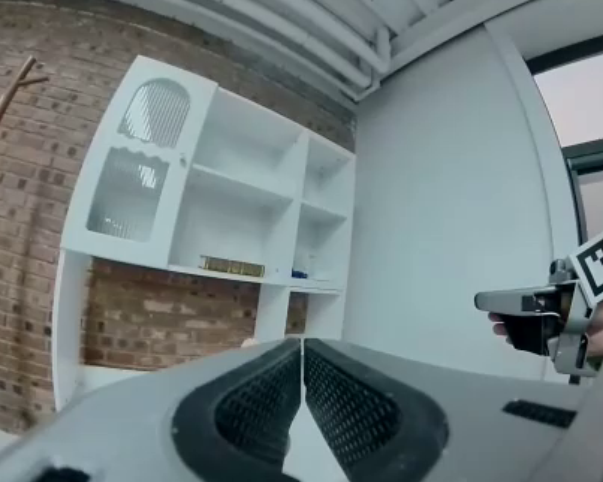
- Check whether pixel (238,398) lies at a greater depth than pixel (207,210). Format: JSON
- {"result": false}
- So how far is pixel (240,166) from pixel (418,151)? In meters, please. No need to be exact. Format: JSON
- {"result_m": 0.98}
- How much farther from the viewer is pixel (418,151) than pixel (240,166)? In meters, please. No need to be exact. Format: JSON
- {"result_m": 0.19}
